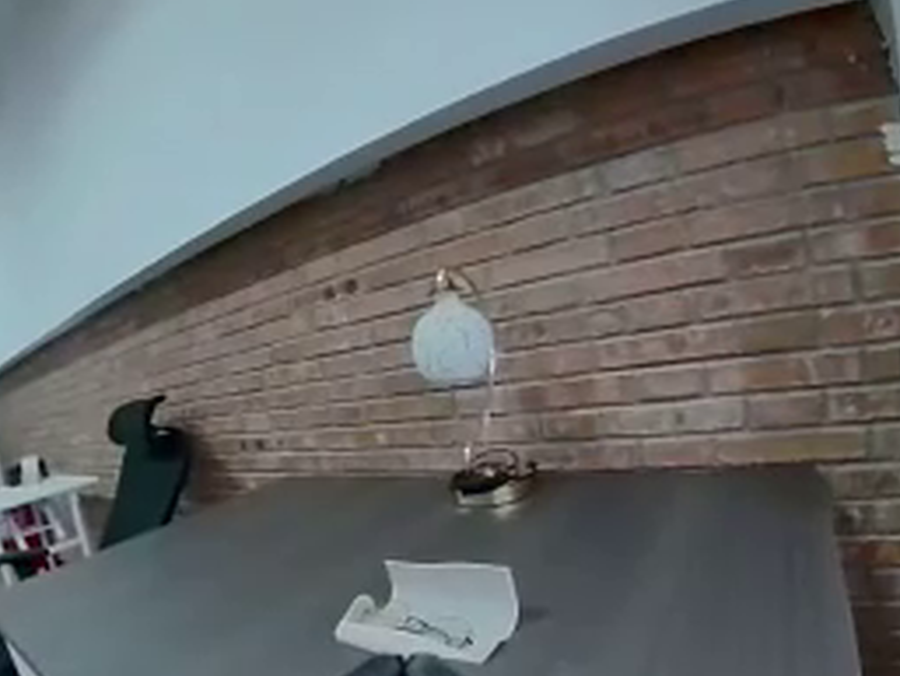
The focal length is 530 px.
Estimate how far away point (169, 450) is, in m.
1.601
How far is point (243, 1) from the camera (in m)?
1.009
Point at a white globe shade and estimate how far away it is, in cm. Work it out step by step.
Pixel: (453, 341)
Edges: (451, 292), (451, 383)
Apparent size = 383 - 292 = 91 px
Real size ≈ 14.6 cm
Depth = focal length · real size / apparent size = 530 · 14.6 / 91 = 85.0 cm
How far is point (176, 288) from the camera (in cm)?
163.2
